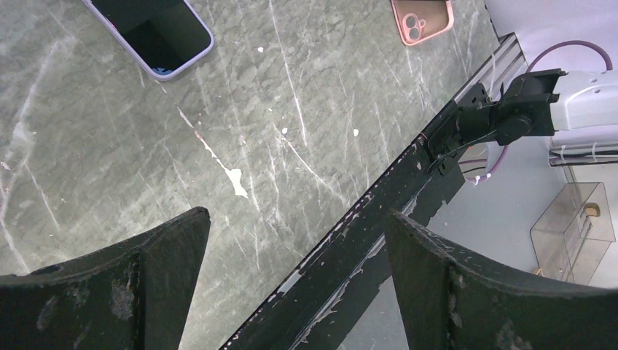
Query: Operator check: the lavender case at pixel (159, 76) left or right of TCP?
Result: Hmm, left.
Query: How far does the hand have to reach forward to get level with the lilac phone? Report lengths in inches.
Result: About 8.3 inches along the axis.
Query: Right or left: which way to slide the gripper toward the lilac phone?
Result: For the lilac phone, it's left.
Query: Tell me the along-axis distance from the gripper's tips to the lavender case. Report lengths in inches.
Result: Approx. 6.8 inches.
